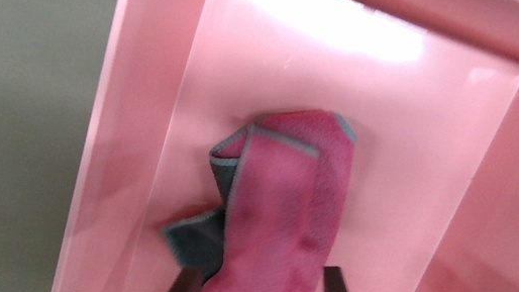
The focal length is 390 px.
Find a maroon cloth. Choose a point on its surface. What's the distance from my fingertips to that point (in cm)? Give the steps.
Where the fingertips would meet: pixel (262, 284), depth: about 16.4 cm
Maroon cloth: pixel (277, 231), depth: about 26.6 cm
Ahead = object depth - fingertip depth = 26.6 - 16.4 = 10.2 cm
Right of the fingertips: about 0.3 cm
Down from the fingertips: about 0.1 cm
Total distance = sqrt(ahead^2 + right^2 + down^2) = sqrt(10.2^2 + 0.3^2 + 0.1^2) = 10.2 cm
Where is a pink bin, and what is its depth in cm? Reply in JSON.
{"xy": [134, 100], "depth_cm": 20.9}
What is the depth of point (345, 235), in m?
0.301
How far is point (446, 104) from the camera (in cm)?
27.0
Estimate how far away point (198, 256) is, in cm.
29.4
